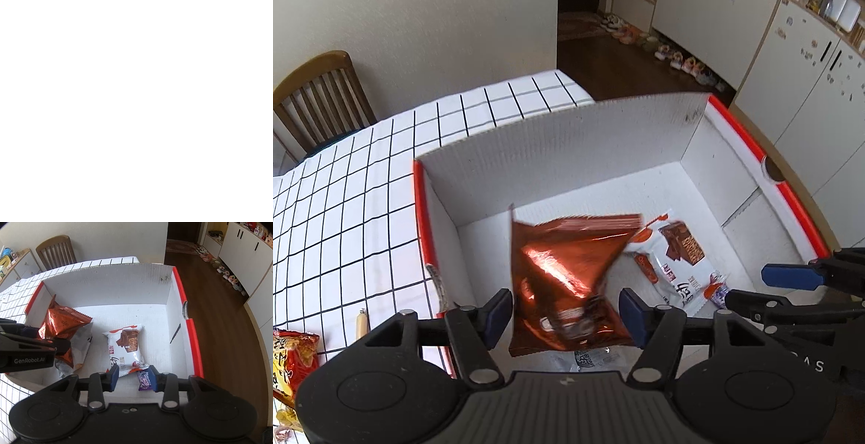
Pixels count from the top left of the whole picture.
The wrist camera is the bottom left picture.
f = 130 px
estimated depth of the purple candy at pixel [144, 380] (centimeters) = 20.2
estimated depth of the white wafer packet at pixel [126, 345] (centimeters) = 21.1
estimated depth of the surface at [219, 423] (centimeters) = 3.7
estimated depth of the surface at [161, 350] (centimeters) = 23.6
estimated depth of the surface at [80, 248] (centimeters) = 84.3
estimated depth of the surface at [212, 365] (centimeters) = 92.1
